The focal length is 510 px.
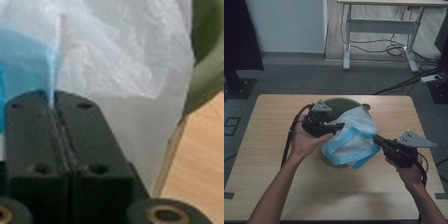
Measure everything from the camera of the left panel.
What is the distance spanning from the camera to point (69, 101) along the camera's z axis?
10.6cm

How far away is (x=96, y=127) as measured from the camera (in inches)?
3.67

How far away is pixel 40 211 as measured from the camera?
7.7 centimetres

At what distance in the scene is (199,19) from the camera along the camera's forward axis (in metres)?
0.245

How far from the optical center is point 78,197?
0.078 metres

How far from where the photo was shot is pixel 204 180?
0.436 meters

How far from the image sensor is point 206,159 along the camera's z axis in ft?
1.509

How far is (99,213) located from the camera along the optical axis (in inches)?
3.11

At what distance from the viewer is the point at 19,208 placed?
0.224ft
